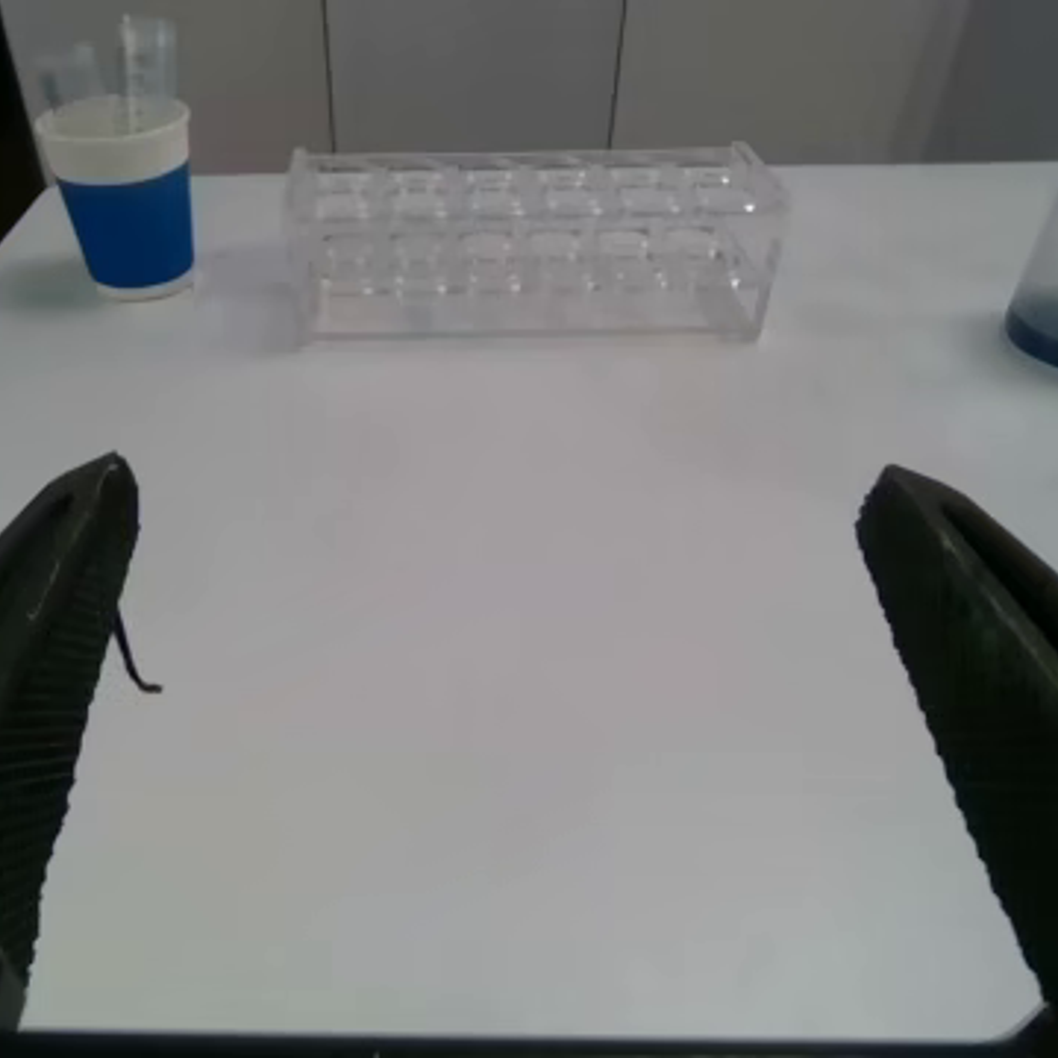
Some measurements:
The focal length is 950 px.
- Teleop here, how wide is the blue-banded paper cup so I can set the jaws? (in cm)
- 6.3 cm
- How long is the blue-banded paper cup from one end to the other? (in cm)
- 10.2 cm
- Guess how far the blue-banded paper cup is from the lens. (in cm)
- 47.7 cm
